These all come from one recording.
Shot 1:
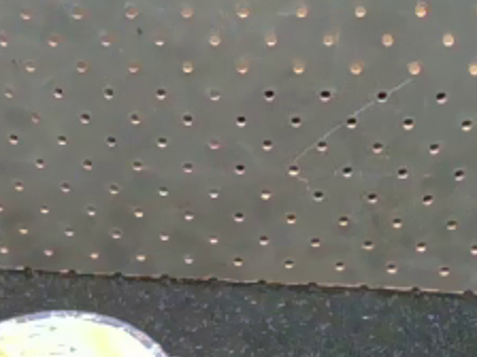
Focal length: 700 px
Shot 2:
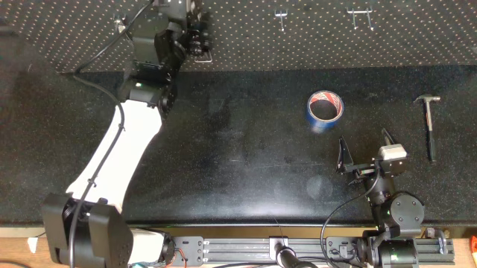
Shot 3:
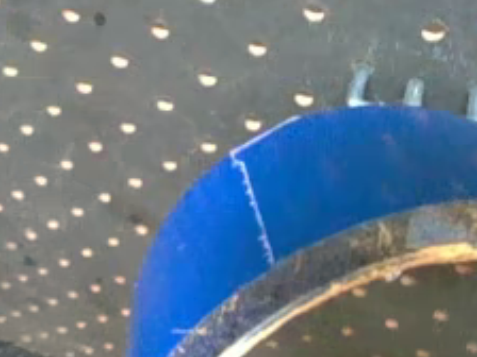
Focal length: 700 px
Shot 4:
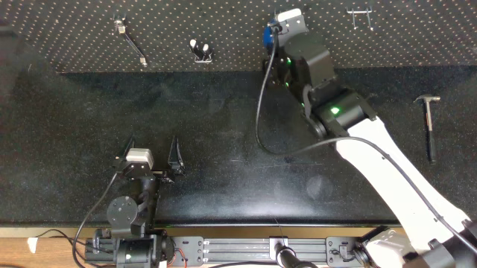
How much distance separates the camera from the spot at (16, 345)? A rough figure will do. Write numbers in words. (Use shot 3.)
thirty-seven centimetres

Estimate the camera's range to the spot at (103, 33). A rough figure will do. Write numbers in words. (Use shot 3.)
nineteen centimetres

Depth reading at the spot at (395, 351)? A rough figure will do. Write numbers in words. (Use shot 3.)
twenty-six centimetres

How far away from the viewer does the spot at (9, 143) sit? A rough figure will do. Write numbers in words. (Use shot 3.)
twenty-four centimetres

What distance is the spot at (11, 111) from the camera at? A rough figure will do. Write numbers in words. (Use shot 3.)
twenty-two centimetres

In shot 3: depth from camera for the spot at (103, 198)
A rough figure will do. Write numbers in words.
twenty-four centimetres

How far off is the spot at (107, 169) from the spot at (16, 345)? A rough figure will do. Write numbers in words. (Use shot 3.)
nineteen centimetres

